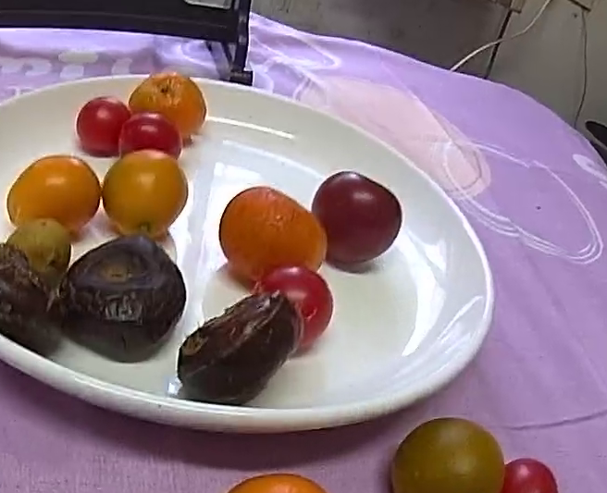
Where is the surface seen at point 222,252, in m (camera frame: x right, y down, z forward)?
(-0.032, 0.002, 0.228)

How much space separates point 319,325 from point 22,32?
0.390m

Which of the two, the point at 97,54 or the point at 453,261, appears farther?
the point at 97,54

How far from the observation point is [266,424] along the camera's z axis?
0.483ft

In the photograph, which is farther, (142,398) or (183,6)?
(183,6)

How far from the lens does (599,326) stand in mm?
320

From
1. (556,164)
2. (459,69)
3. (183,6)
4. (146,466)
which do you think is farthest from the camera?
(459,69)

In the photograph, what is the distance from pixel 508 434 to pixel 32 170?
0.227 metres

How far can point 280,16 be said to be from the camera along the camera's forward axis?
106.8 centimetres

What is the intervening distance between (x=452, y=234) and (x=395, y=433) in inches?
4.59

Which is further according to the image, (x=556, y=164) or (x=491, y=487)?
(x=556, y=164)

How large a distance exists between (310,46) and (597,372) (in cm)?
40.3

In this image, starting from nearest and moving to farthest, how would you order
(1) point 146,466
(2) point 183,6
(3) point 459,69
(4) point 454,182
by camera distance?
(1) point 146,466 → (4) point 454,182 → (2) point 183,6 → (3) point 459,69

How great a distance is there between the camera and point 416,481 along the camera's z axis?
0.166 meters

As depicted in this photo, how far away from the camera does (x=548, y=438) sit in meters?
0.232

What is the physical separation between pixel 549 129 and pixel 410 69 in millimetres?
167

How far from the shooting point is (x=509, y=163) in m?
0.464

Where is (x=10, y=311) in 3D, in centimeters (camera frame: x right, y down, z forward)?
(-8.3, 1.6, 14.6)

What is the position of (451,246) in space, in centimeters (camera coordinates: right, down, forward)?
(7.3, -0.2, 27.8)

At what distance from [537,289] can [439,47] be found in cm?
95.0

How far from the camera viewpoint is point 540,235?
38.3cm

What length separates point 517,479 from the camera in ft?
0.586

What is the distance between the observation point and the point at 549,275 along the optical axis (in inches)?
13.60
